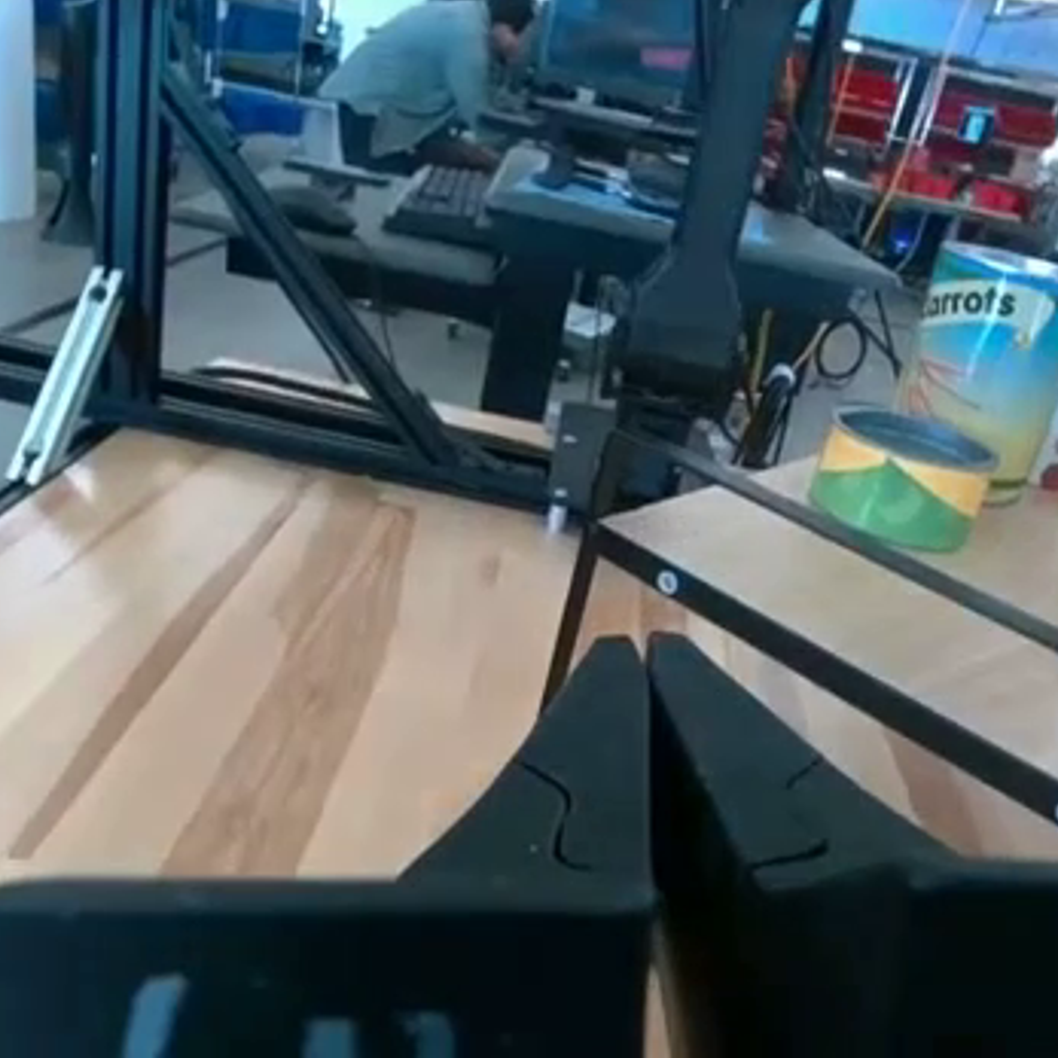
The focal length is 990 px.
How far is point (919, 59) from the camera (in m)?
4.20
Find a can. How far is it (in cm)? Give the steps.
Position in the image: (1010, 300)
Edge pixels: (917, 341), (1057, 395)
Size in pixels = sqrt((1057 - 917)^2 + (395 - 341)^2) = 150 px
Actual size ≈ 6.1 cm
Depth = focal length * actual size / size in pixels = 990 * 6.1 / 150 = 40.3 cm
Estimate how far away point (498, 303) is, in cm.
109.3
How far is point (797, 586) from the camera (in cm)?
32.1
